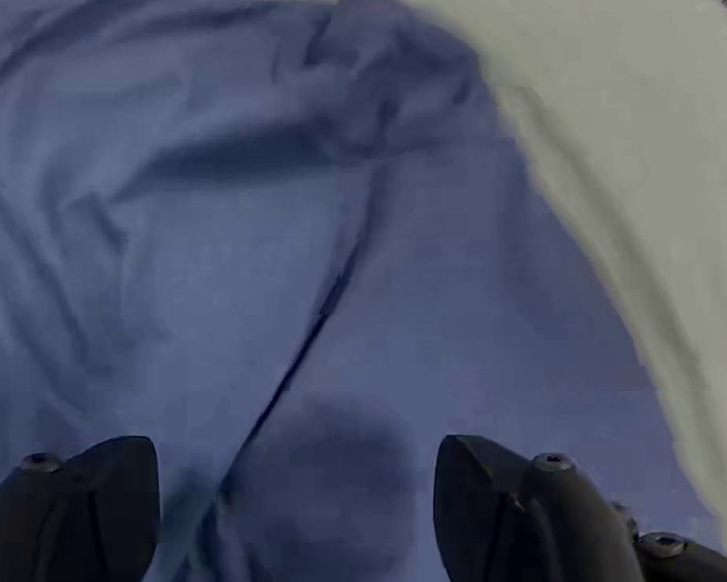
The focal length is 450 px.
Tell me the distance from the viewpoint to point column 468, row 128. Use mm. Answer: 205
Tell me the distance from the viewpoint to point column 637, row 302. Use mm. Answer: 190
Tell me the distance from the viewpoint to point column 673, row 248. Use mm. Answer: 206
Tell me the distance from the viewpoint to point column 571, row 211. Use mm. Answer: 197
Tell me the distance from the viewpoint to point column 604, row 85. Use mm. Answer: 254
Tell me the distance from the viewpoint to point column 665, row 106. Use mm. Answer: 269
